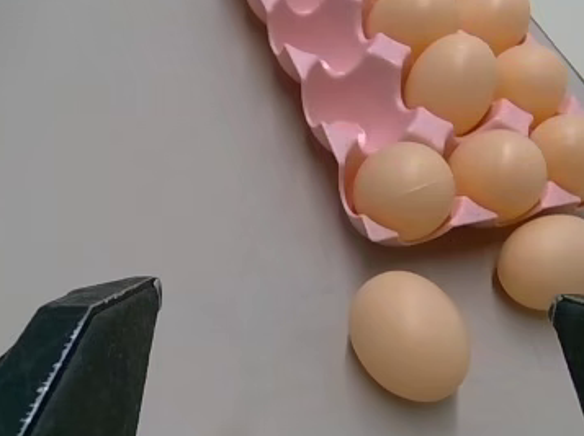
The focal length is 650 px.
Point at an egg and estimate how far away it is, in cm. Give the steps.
Location: (408, 333)
Edge pixels: (408, 273), (408, 399)
Span in the image = 399 - 273 = 126 px
Actual span ~ 4.4 cm
Distance from the camera = focal length * actual span / span in the image = 650 * 4.4 / 126 = 22.7 cm
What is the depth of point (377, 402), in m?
0.229
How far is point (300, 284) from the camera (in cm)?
25.2
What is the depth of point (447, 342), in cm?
22.0
